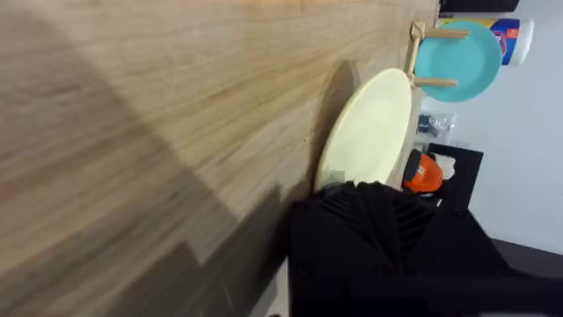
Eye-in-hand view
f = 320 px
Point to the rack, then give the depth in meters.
(x=440, y=83), 0.450 metres
